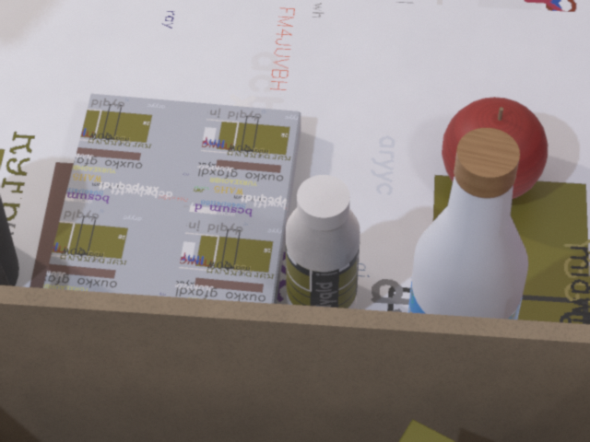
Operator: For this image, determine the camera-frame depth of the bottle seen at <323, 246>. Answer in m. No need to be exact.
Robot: 0.89 m.
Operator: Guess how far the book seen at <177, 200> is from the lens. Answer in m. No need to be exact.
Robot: 0.99 m.
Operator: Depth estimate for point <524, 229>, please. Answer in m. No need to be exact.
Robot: 1.00 m.
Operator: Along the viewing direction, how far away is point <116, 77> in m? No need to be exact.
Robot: 1.07 m.
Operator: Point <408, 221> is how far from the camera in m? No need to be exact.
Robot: 1.00 m.
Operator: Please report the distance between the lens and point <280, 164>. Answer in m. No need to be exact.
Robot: 1.00 m.
